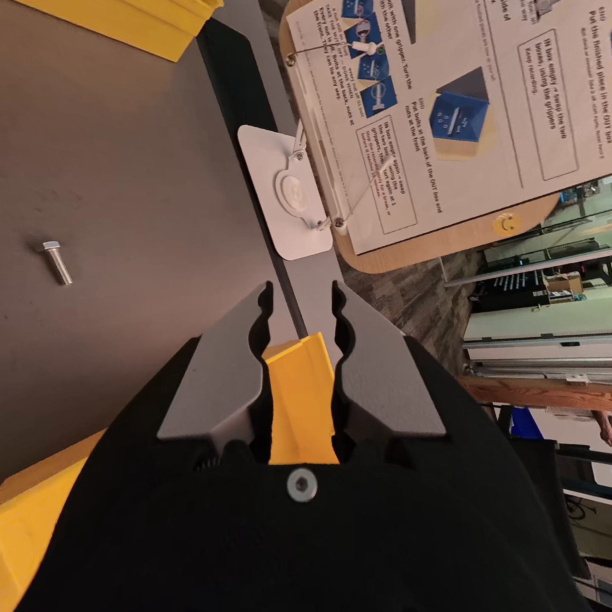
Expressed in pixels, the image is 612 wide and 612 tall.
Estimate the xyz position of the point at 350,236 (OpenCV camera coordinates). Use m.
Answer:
(0.056, -0.088, 0.326)

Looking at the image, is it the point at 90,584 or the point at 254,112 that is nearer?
the point at 90,584

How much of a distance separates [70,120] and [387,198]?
0.340 meters

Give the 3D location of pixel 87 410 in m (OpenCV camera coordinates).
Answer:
(-0.198, 0.094, 0.233)

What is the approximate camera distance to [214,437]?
0.206ft

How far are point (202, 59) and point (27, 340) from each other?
1.412 feet

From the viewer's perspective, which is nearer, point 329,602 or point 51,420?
point 329,602

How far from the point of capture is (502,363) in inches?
155.97

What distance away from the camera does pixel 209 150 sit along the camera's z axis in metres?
0.362

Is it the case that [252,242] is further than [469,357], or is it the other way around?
[469,357]

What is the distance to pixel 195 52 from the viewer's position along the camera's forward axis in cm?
36.9

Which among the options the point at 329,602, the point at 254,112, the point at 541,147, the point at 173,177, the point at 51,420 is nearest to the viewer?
the point at 329,602

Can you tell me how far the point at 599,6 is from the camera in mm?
225

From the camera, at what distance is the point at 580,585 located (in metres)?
2.626

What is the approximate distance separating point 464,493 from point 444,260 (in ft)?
14.052

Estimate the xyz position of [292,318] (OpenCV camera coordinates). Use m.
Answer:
(-0.023, 0.021, 0.431)

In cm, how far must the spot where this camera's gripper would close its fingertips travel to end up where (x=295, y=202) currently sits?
35.3

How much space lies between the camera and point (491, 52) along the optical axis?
249 mm

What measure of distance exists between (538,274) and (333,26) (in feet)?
18.430

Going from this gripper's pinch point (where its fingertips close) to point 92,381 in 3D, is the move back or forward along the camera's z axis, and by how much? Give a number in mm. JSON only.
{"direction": "forward", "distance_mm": 84}

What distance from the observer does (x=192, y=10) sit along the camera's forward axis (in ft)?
0.922

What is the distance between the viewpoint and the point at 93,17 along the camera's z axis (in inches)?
10.42

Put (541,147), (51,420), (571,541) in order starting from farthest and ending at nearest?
(571,541) > (541,147) > (51,420)

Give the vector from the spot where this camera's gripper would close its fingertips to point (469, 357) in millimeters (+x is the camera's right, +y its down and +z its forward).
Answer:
(2495, 800, 3773)

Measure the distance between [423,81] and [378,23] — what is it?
3.15 inches

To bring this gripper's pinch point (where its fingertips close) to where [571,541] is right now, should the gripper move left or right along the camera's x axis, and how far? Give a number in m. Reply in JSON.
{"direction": "right", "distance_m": 0.663}

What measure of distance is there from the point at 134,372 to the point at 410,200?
1.170 feet
